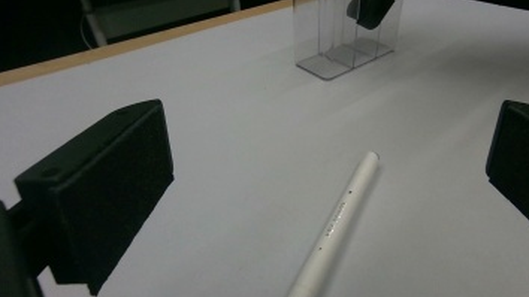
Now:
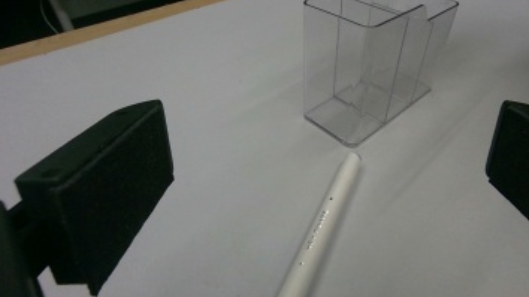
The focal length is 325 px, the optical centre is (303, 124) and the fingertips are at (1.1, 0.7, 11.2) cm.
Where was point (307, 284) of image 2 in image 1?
[325, 269]
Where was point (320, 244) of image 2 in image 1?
[339, 233]
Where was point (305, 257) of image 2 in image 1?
[325, 243]
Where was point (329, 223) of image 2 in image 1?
[348, 214]
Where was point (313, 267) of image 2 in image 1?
[331, 255]
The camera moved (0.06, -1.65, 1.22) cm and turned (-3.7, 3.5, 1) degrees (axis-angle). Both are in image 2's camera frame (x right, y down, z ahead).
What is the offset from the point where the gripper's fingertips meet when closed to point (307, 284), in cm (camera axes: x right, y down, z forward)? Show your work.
Same point in image 1: (325, 269)
Lens distortion: small
Corrected for the turn = (325, 269) rotated by (3.7, -3.5, -1) degrees = (307, 244)
Shift in y = 244 - 284 = -40 px
Pixels from centre = 244 - 124 = 120 px
Depth = (focal length * move down - pixels from centre * move ahead) / shift = (325 * (-1.65) - 120 * 1.22) / (-40) = (-536.25 - 146.4) / (-40) = -682.65 / (-40) = 17.1 cm
Right of the camera = (x - centre x) * depth / focal length = (307 - 303) * 17.1 / 325 = 0.2 cm
Down from the camera = (y - centre y) * depth / focal length = (284 - 124) * 17.1 / 325 = 8.4 cm
Offset = (right, down, depth) - fingertips = (0.2, 8.4, 17.1) - (1.1, 0.7, 11.2) = (-0.9, 7.7, 5.9) cm
Is that point where the fingertips would close? no
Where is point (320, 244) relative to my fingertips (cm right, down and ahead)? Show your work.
Same point in image 1: (339, 233)
Lens distortion: small
Corrected for the turn = (339, 233) rotated by (3.7, -3.5, -1) degrees = (320, 209)
Shift in y = 209 - 244 = -35 px
Pixels from centre = 209 - 124 = 85 px
Depth = (focal length * move down - pixels from centre * move ahead) / shift = (325 * (-1.65) - 85 * 1.22) / (-35) = (-536.25 - 103.7) / (-35) = -639.95 / (-35) = 18.3 cm
Right of the camera = (x - centre x) * depth / focal length = (320 - 303) * 18.3 / 325 = 1.0 cm
Down from the camera = (y - centre y) * depth / focal length = (244 - 124) * 18.3 / 325 = 6.8 cm
Offset = (right, down, depth) - fingertips = (1.0, 6.8, 18.3) - (1.1, 0.7, 11.2) = (-0.1, 6.1, 7.1) cm
Is that point where the fingertips would close? no
